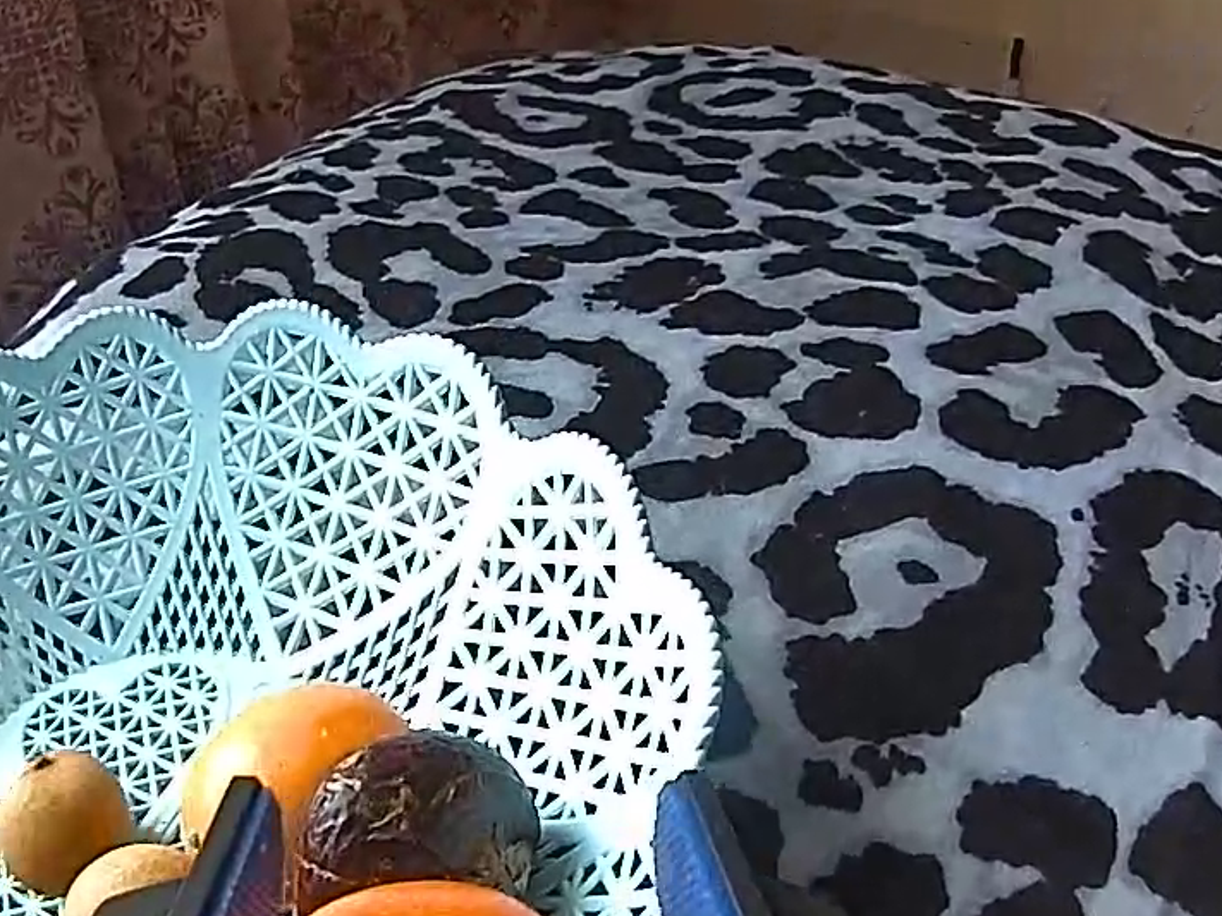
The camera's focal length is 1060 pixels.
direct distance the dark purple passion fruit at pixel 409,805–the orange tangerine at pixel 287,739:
3 cm
